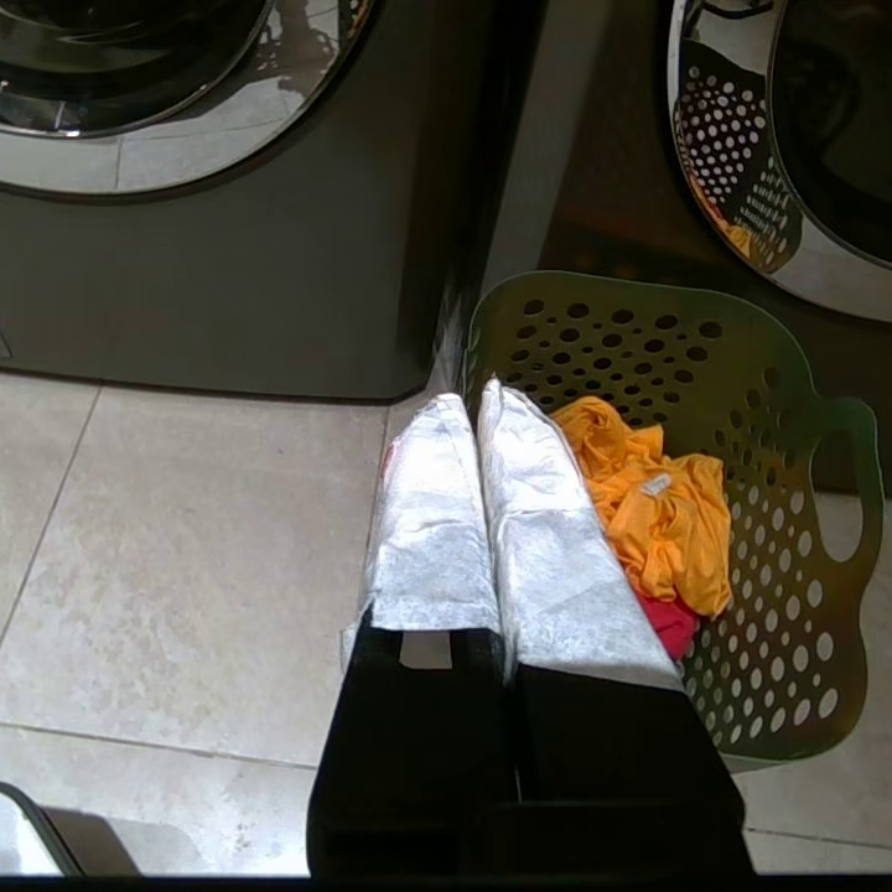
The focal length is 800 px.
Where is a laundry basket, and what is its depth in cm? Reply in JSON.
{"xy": [683, 354], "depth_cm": 73.0}
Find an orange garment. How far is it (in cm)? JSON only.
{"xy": [655, 493], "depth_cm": 70.4}
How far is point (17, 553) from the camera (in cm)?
82.4
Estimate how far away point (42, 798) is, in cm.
70.1
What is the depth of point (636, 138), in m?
0.596
